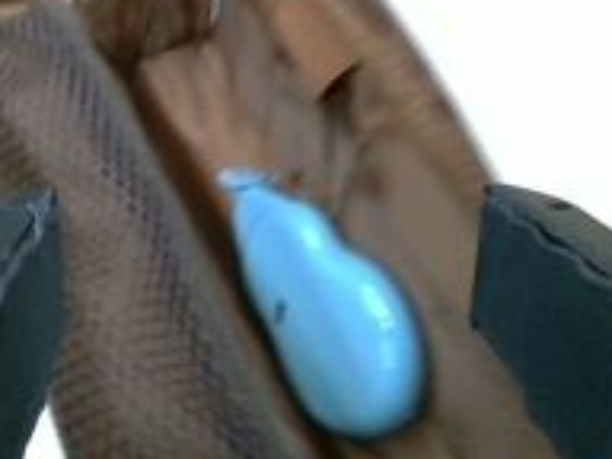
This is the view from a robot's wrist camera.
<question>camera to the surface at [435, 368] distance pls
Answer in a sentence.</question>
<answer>Measured from the camera, the surface at [435, 368] is 184 mm away.</answer>
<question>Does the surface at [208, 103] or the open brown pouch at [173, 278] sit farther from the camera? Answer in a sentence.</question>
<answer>Depth comparison of the surface at [208, 103] and the open brown pouch at [173, 278]: the farther is the surface at [208, 103].</answer>
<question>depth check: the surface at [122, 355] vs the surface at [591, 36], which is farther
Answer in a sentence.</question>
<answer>Of the surface at [122, 355] and the surface at [591, 36], the more remote from the camera is the surface at [591, 36].</answer>
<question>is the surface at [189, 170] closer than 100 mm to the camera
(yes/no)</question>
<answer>no</answer>
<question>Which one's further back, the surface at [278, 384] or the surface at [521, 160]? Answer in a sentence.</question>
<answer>Of the surface at [278, 384] and the surface at [521, 160], the one with the larger depth is the surface at [521, 160].</answer>
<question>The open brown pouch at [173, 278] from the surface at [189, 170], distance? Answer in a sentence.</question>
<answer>Going straight from the open brown pouch at [173, 278] to the surface at [189, 170] covers 77 mm.</answer>
